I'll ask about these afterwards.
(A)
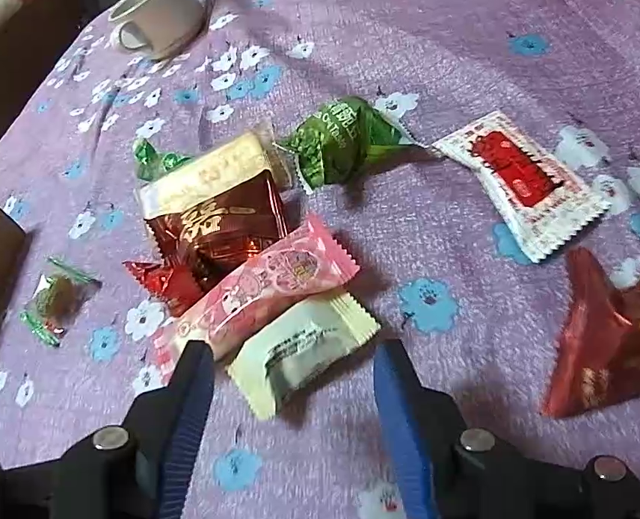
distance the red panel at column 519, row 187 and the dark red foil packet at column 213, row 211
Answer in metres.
0.126 metres
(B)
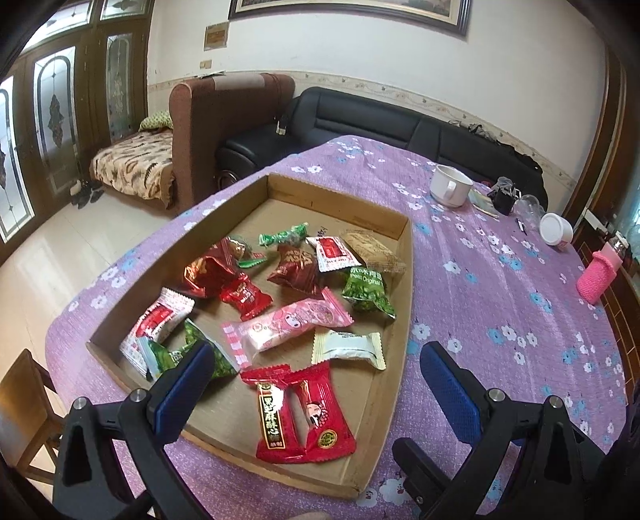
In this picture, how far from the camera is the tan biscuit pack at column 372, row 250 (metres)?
0.233 metres
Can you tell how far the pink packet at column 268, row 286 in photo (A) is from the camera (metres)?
0.170 metres
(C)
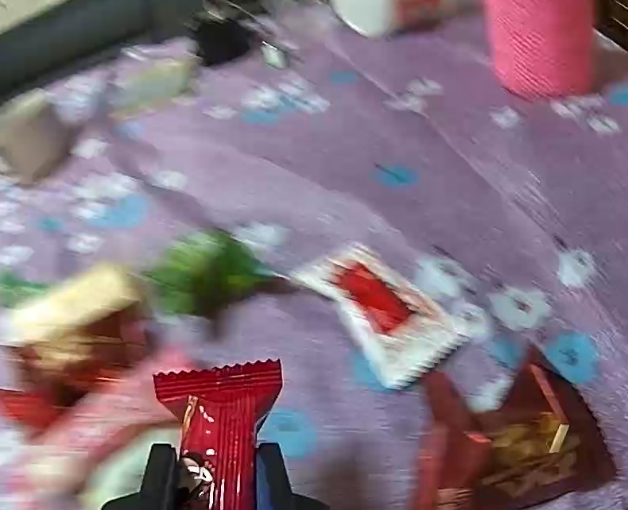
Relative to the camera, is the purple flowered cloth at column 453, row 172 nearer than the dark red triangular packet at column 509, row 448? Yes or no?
No
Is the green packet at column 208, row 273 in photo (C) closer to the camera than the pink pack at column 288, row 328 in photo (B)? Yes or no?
No
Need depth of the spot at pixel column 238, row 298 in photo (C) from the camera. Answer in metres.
0.220 metres
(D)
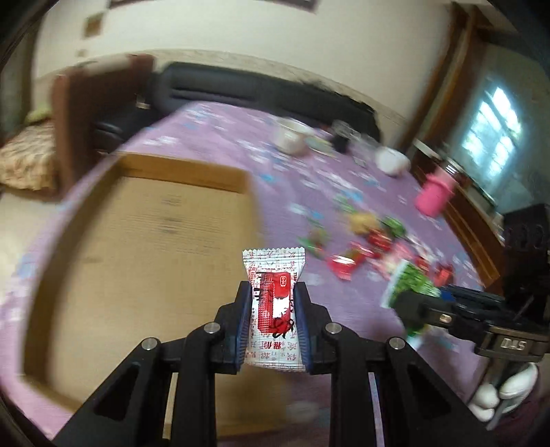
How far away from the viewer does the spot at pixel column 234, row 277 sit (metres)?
0.203 metres
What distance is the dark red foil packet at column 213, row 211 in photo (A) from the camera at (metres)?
0.195 metres
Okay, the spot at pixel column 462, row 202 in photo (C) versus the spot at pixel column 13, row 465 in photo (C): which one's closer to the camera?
The spot at pixel column 13, row 465 in photo (C)
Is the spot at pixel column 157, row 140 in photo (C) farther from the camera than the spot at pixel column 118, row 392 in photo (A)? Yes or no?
Yes
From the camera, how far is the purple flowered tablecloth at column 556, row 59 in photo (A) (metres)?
0.193 metres
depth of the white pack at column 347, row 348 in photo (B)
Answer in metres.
0.166 metres
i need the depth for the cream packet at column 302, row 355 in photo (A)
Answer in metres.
0.153 metres
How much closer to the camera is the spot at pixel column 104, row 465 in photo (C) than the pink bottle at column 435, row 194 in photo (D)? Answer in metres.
0.294 metres
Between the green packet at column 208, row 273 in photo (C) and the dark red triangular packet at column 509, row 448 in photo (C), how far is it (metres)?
0.141 metres
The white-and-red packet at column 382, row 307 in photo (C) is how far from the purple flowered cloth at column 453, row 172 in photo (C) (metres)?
0.105 metres
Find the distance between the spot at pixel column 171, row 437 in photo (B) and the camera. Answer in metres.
0.057 metres
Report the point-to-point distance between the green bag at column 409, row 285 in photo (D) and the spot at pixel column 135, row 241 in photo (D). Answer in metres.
0.255 metres
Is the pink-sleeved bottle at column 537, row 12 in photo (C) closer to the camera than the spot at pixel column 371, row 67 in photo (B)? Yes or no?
Yes
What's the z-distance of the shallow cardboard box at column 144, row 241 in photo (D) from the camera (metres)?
0.191 metres
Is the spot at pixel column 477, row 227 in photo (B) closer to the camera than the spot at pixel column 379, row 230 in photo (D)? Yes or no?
No
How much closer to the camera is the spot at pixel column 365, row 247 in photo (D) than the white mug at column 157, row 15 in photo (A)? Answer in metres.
0.049 metres
